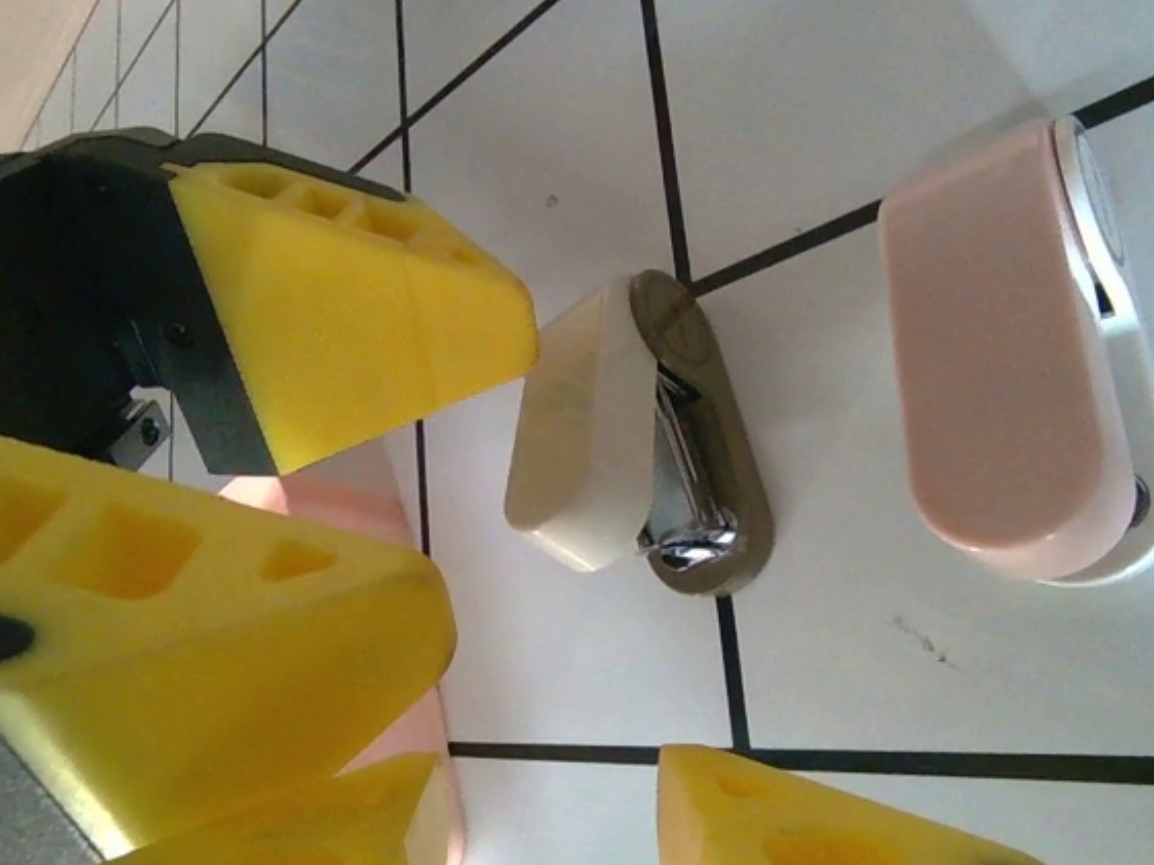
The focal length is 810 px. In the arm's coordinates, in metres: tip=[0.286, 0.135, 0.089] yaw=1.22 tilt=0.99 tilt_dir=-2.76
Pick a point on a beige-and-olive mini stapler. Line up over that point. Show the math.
Beige-and-olive mini stapler: at (635, 461)
Where the gripper would land: (858, 738)
Error right in the image ~ -0.017 m
Error up in the image ~ 0.048 m
Image right, in the arm's axes = (cos(yaw), sin(yaw)) = (cos(1.22), sin(1.22)) = (0.344, 0.939)
Image up, in the arm's axes = (-sin(yaw), cos(yaw)) = (-0.939, 0.344)
Move = error right * image right + error up * image up = -0.017 * (0.344, 0.939) + 0.048 * (-0.939, 0.344) = (-0.051, 0.001) m
Goal = tip + move = (0.286, 0.135) + (-0.051, 0.001) = (0.235, 0.136) m
Distance to move = sqrt((-0.051)**2 + 0.001**2) = 0.051 m
Lined up before the move (within 0.02 m)? 0.051 >= 0.02, so no
